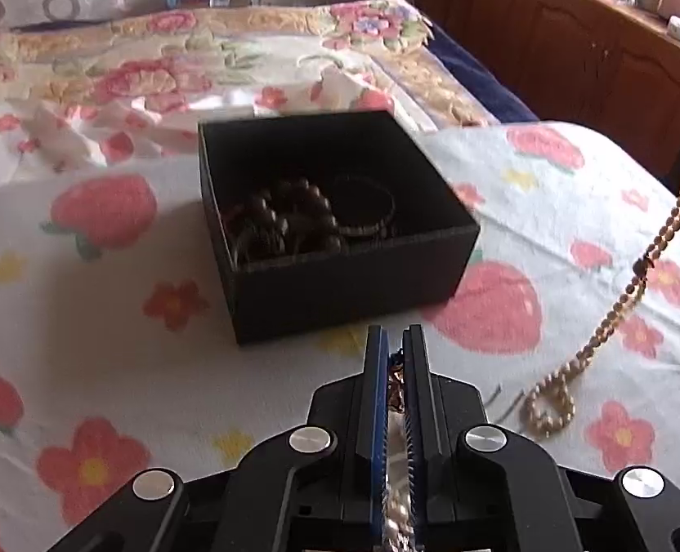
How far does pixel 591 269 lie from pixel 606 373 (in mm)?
89

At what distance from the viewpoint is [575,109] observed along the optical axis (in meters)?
1.457

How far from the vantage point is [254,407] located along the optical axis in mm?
228

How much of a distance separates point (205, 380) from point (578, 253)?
260 mm

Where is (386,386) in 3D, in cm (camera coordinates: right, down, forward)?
(0.9, 2.3, 10.2)

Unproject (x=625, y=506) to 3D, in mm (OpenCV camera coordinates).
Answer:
(42, 37, 62)

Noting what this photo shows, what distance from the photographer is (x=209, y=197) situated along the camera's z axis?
257mm

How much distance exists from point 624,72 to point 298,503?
157.1 cm

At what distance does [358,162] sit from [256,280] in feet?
0.490

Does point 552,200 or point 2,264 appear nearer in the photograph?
point 2,264

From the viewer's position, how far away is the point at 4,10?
1.448m

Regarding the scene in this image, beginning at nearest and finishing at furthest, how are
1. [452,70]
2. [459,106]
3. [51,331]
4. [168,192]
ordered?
[51,331] → [168,192] → [459,106] → [452,70]

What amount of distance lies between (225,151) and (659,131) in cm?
136.5

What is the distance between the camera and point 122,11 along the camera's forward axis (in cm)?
168.4

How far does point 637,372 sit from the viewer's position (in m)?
0.259

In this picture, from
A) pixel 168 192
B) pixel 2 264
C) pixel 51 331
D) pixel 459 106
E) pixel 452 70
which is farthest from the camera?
pixel 452 70

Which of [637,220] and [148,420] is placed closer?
[148,420]

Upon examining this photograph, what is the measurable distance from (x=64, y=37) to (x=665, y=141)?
5.535ft

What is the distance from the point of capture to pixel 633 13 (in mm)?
1204

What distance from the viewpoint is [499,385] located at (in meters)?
0.249

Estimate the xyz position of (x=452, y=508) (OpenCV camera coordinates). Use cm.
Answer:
(1.7, 3.7, 7.2)

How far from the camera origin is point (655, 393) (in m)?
0.248

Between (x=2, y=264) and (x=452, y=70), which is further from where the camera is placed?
(x=452, y=70)
